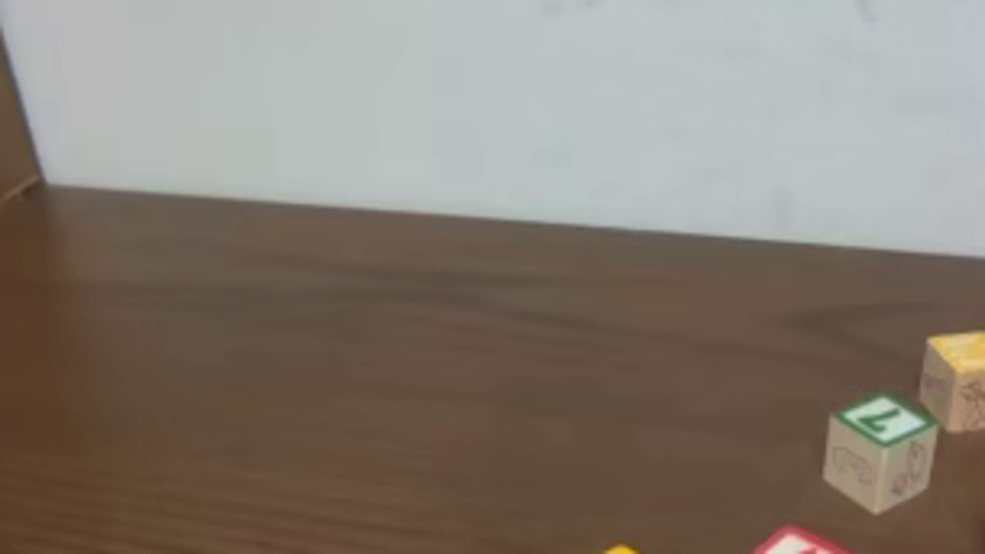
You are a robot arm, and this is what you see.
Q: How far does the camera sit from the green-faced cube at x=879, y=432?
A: About 38.9 centimetres.
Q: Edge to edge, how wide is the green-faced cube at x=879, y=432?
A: About 4.0 centimetres.
